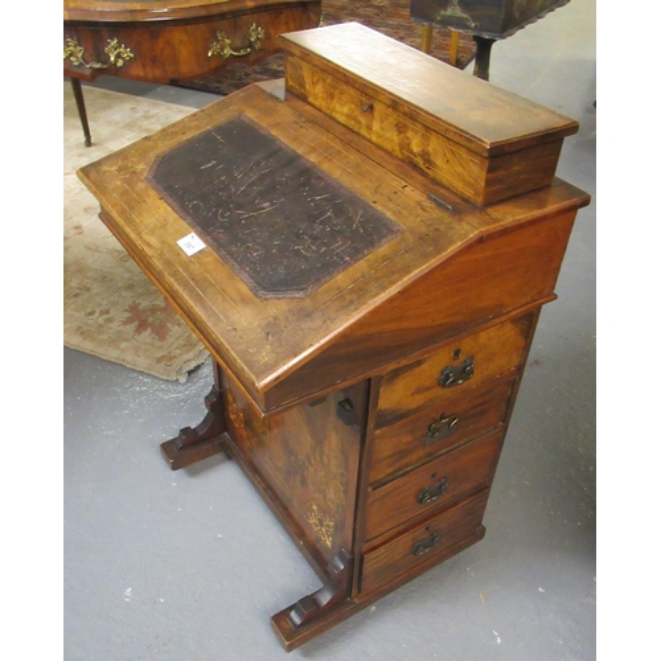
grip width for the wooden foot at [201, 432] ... 0.07 m
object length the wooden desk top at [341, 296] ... 0.55 m
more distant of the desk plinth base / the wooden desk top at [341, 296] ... The desk plinth base
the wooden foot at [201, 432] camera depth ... 1.78 m
